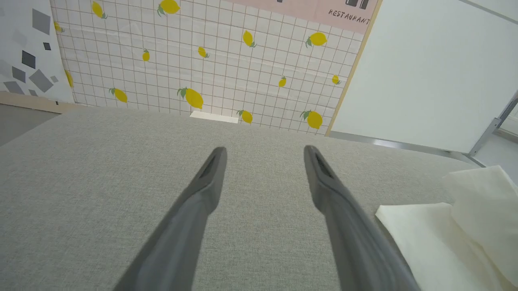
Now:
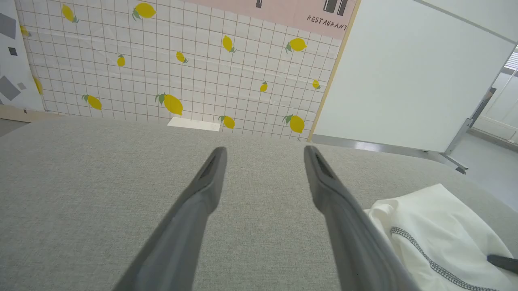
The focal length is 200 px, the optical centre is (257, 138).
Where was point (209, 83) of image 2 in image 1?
[229, 77]
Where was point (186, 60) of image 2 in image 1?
[207, 55]
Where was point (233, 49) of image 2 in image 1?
[253, 44]
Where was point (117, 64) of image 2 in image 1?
[143, 59]
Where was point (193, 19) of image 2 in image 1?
[215, 15]
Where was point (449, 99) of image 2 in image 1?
[476, 97]
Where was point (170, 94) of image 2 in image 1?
[192, 88]
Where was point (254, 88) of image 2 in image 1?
[273, 83]
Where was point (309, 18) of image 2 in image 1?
[330, 12]
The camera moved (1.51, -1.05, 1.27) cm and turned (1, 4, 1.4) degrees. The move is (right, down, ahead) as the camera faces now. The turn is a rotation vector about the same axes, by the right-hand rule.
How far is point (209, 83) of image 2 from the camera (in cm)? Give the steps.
Same point in image 1: (229, 77)
Lens distortion: small
Corrected for the turn = (229, 77) rotated by (-1, -4, -1.4) degrees = (213, 81)
Shift in x = 213 − 209 = 4 px, too small to triangulate
Estimated depth ≈ 88.3 cm
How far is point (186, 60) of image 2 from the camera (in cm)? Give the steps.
Same point in image 1: (207, 55)
Lens distortion: small
Corrected for the turn = (207, 55) rotated by (-1, -4, -1.4) degrees = (190, 59)
Shift in x = 190 − 186 = 4 px, too small to triangulate
Estimated depth ≈ 82.8 cm
